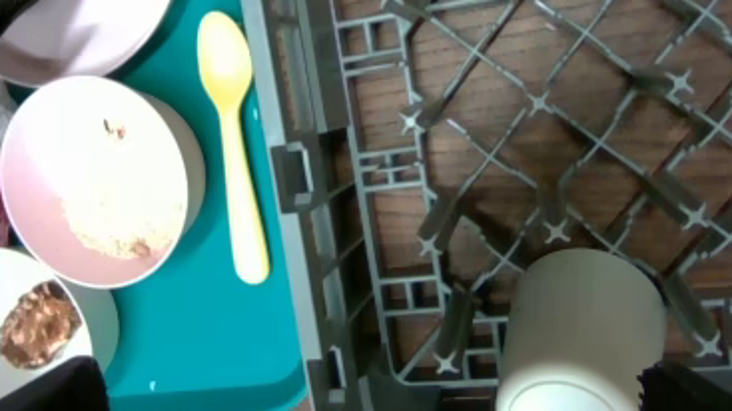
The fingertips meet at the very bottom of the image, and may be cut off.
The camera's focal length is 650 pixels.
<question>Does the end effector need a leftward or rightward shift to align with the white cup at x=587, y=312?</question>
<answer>Right</answer>
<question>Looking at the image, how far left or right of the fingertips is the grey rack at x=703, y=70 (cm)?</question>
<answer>Right 16.1 cm</answer>
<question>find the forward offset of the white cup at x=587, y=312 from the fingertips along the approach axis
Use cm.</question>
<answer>About 15.0 cm</answer>
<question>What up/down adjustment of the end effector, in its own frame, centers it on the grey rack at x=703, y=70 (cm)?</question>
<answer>Down 2.1 cm</answer>
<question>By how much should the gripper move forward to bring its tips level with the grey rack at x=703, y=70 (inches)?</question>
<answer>About 9.2 in</answer>
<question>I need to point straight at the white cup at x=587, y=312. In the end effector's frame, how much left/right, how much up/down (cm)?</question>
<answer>Right 9.0 cm, down 10.2 cm</answer>
